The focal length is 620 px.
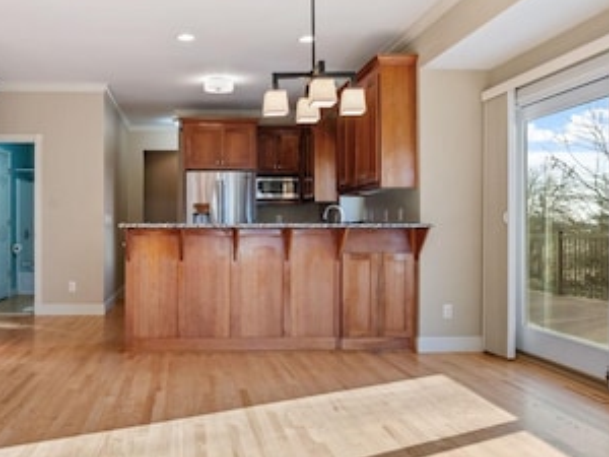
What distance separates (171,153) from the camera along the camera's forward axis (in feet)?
32.9

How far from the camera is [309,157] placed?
8724 mm

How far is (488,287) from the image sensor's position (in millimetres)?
5329

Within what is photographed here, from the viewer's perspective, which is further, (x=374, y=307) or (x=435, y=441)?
(x=374, y=307)

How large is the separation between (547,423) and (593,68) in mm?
2223

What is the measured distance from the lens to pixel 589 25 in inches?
165

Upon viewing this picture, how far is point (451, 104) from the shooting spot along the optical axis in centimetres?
538

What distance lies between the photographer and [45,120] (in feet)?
22.4

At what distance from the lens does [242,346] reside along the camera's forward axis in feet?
16.8

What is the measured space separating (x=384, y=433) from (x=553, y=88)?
2766 mm

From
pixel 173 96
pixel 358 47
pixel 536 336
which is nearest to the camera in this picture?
pixel 536 336

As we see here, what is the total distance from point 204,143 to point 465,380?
506cm

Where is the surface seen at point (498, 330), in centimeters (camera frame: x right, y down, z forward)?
(149, 79, 518)

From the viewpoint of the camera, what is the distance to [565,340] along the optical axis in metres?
4.63

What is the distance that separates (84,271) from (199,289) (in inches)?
97.0

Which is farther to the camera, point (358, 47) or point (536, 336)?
point (358, 47)

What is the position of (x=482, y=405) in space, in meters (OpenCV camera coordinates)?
(0.98, 1.00, 3.75)

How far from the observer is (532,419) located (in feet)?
11.5

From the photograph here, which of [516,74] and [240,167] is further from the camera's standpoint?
[240,167]

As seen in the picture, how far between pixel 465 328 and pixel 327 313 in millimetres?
1143

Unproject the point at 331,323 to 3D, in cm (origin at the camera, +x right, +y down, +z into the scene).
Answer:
(20, 79, 526)

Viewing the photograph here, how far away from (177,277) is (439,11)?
2.88 meters

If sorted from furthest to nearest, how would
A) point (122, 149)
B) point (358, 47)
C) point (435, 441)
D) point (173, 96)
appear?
point (122, 149) > point (173, 96) > point (358, 47) > point (435, 441)
